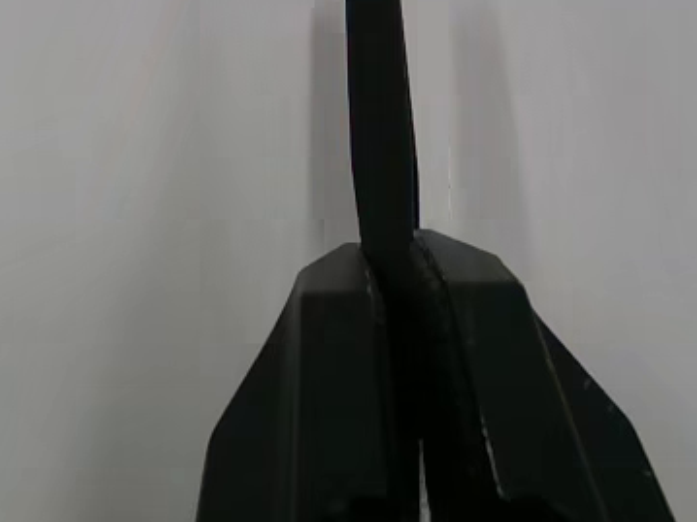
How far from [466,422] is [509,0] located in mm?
153

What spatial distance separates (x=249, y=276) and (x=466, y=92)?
0.069m

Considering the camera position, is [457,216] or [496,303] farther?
[457,216]

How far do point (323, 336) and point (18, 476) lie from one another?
0.226ft

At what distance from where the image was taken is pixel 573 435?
0.064 m

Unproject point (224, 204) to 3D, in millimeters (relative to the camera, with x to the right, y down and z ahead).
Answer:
(-24, -11, 147)

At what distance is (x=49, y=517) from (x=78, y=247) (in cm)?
4.8

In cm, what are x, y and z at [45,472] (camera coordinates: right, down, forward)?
(-4.5, 3.1, 11.5)

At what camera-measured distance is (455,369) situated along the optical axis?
68 millimetres

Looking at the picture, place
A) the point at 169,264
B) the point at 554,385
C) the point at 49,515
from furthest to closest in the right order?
the point at 169,264 > the point at 49,515 > the point at 554,385

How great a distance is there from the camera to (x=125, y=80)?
16.4cm

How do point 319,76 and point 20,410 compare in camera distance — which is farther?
point 319,76

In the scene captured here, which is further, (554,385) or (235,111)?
(235,111)

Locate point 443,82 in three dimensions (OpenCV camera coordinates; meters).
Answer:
(0.022, -0.041, 0.172)

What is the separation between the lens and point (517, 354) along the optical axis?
0.068 m

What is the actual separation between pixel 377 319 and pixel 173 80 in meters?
0.112

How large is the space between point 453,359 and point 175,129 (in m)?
0.106

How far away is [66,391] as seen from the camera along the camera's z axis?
0.402 ft

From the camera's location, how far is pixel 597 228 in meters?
0.152

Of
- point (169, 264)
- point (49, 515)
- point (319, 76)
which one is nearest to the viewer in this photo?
point (49, 515)

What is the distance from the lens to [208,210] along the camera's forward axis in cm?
14.6

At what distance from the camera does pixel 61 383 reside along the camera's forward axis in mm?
123

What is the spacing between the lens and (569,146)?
0.536 feet
